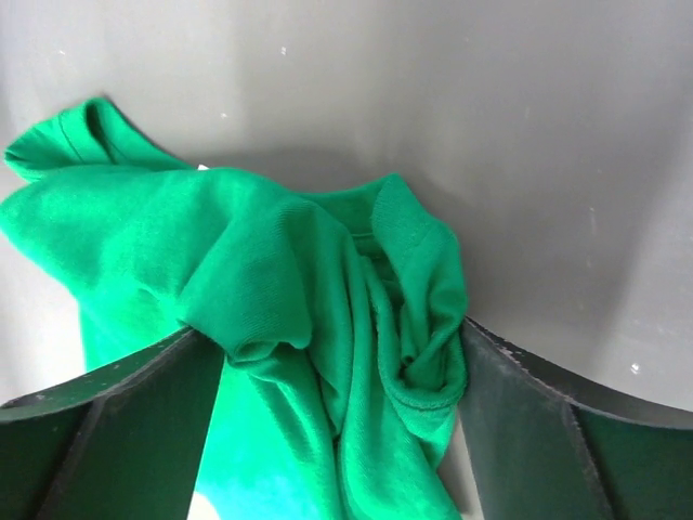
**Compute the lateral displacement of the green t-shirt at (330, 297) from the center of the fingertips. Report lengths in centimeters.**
0.1 left

